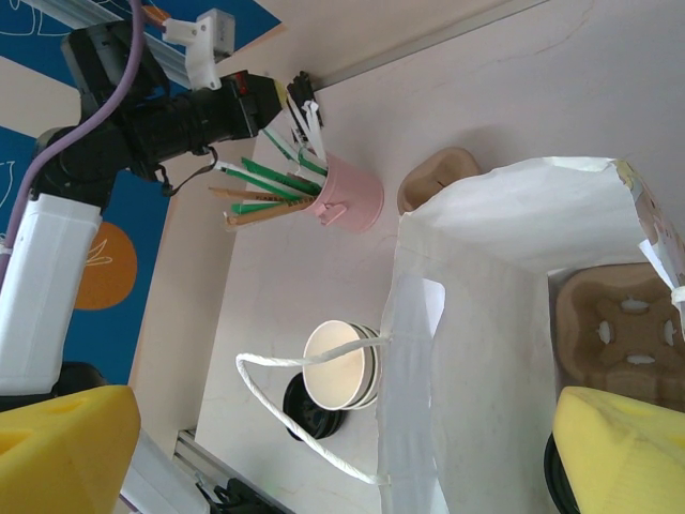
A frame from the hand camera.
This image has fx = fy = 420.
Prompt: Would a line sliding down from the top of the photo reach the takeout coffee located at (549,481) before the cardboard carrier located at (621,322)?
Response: no

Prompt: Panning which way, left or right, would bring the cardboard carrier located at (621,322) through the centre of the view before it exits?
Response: right

